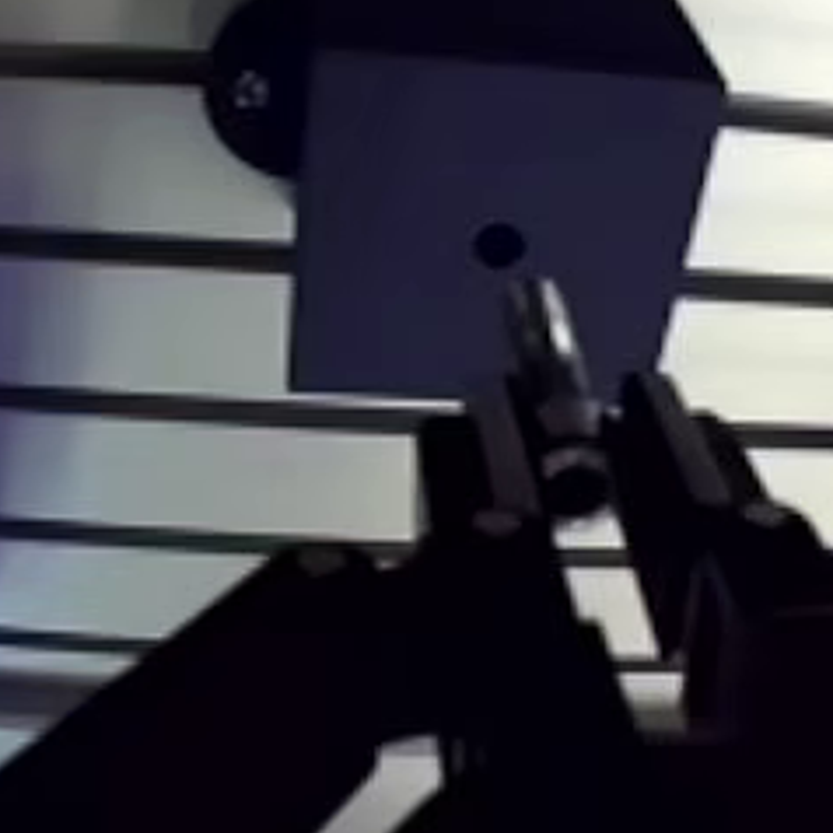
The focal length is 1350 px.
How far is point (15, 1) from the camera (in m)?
0.293
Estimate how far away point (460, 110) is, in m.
0.233
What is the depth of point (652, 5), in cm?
25.7
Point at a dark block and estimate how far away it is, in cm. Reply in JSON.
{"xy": [516, 89], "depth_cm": 23.1}
